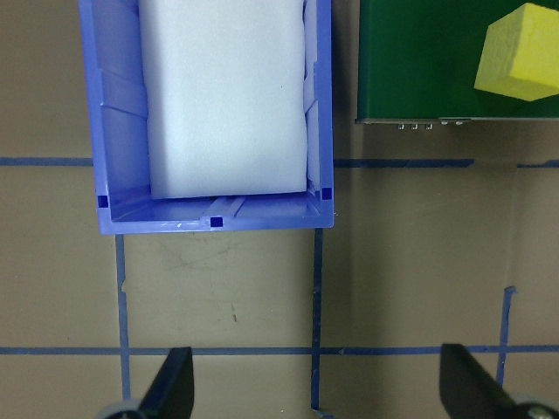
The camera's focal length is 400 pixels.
- How far do you reckon point column 455, row 368 is from point column 421, row 27?
(a) 0.358 metres (b) 0.524 metres (c) 0.768 metres
- (a)
- Estimate depth: point column 304, row 359.
(a) 0.297 metres (b) 0.522 metres
- (b)
- Could you work out the distance between point column 285, row 101 and point column 368, row 163?
(a) 0.240 metres (b) 0.125 metres
- (b)
- How far off is point column 368, row 163 from whoever took this picture?
(a) 0.484 metres (b) 0.782 metres
- (a)
- Of point column 455, row 368 and point column 389, row 247, which has the smaller depth?
(a) point column 389, row 247 (b) point column 455, row 368
- (b)
- How far is point column 421, row 27 from where the picture was taken?
(a) 1.146 metres (b) 0.393 metres (c) 0.671 metres
- (b)
- Checking: how far is point column 285, row 101 from my camera right now?
(a) 0.848 metres (b) 0.441 metres
- (b)
- Give the depth of point column 35, row 303 relative to the camera.
(a) 0.508 metres (b) 0.242 metres
- (a)
